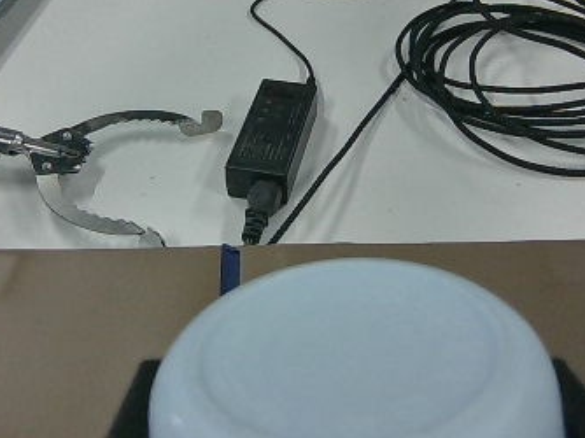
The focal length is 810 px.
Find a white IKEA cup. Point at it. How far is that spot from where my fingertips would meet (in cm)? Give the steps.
Where the fingertips would meet: pixel (350, 396), depth ~ 16.0 cm
White IKEA cup: pixel (351, 391), depth ~ 11.0 cm
Ahead = object depth - fingertip depth = 11.0 - 16.0 = -5.0 cm
Right of the fingertips ~ -0.4 cm
Down from the fingertips ~ -1.9 cm
Total distance = sqrt(ahead**2 + right**2 + down**2) = sqrt((-5.0)**2 + (-0.4)**2 + (-1.9)**2) = 5.4 cm
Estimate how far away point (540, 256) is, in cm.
43.2
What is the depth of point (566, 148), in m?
0.604
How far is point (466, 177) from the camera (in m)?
0.591
